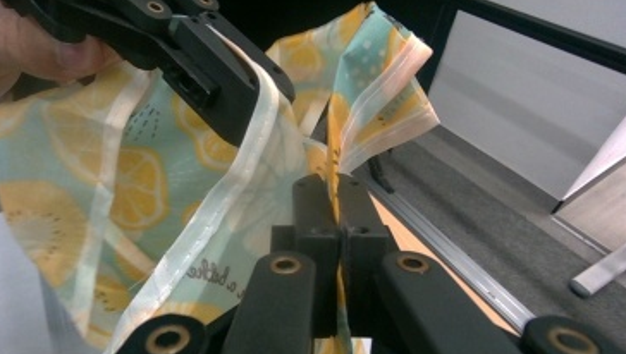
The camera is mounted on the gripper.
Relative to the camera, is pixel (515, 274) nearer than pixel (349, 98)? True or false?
False
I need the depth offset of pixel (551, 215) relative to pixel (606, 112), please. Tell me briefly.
Something like 0.2m.
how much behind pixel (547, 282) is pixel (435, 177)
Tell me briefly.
0.4m more distance.
